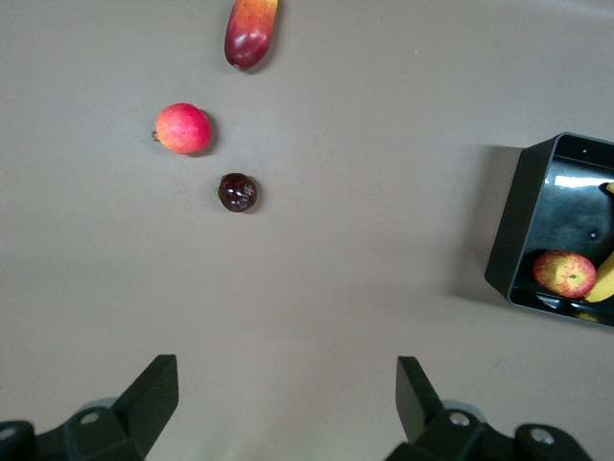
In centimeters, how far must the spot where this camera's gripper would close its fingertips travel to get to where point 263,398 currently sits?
54.7

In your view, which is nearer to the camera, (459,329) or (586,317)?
(586,317)

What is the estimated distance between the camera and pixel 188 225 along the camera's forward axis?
62.3 centimetres

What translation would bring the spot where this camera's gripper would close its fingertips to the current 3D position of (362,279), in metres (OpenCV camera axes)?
(0.097, 0.012, 0.456)

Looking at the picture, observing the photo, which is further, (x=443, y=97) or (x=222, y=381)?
(x=222, y=381)

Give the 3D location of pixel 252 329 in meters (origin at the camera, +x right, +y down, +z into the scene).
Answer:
(-0.099, 0.164, 0.641)

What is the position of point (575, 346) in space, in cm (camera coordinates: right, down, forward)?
(44.7, 18.8, 62.1)

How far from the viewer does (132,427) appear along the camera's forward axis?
4.52 inches

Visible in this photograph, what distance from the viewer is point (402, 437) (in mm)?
656

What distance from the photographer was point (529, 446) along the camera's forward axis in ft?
0.302

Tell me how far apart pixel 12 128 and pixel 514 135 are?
817 mm

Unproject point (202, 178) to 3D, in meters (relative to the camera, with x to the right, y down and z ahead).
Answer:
(-0.176, -0.093, 0.612)

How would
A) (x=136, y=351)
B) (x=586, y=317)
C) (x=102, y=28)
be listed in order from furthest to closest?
1. (x=136, y=351)
2. (x=102, y=28)
3. (x=586, y=317)

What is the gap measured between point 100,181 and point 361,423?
613 millimetres

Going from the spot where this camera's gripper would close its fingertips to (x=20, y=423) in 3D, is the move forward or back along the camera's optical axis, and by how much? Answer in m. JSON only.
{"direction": "back", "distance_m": 0.063}

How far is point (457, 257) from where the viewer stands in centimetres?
61.0

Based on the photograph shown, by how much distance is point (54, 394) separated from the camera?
67.3 cm

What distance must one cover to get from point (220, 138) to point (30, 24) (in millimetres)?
351

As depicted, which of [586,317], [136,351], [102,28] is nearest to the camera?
[586,317]

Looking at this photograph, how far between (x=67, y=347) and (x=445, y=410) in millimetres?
742

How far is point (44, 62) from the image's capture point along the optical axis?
0.597m

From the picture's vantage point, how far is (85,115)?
606 millimetres

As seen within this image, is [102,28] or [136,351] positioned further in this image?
[136,351]

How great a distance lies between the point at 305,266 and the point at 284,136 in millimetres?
214

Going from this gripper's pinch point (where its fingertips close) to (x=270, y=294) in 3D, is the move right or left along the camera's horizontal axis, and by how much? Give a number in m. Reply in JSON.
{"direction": "left", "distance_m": 0.057}

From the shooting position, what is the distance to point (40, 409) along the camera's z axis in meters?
0.678

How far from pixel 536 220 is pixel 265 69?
1.632ft
